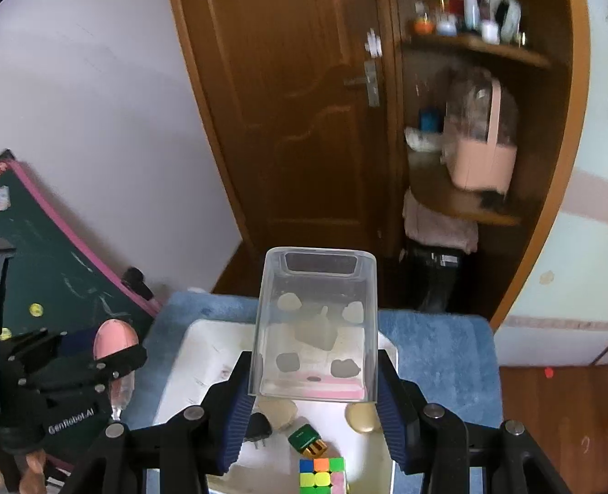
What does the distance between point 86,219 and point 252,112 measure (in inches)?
31.57

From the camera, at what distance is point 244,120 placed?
46.28 inches

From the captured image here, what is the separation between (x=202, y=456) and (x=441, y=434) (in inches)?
2.54

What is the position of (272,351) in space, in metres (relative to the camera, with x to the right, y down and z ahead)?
(-0.012, 0.039, 0.101)

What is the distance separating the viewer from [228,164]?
135.5 centimetres

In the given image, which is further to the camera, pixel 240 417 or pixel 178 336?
pixel 178 336

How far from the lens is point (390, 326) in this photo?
435 millimetres

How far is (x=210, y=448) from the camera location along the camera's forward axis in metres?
0.059

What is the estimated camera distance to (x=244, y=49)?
3.075ft

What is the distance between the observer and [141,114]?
84.5 cm

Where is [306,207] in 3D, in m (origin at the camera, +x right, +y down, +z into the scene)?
(0.014, -0.199, 1.416)

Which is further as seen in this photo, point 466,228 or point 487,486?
point 466,228

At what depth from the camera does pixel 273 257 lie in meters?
0.122

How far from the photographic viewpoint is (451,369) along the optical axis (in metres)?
0.354

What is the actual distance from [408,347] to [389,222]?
3.230ft

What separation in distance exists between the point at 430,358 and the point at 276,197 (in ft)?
3.868

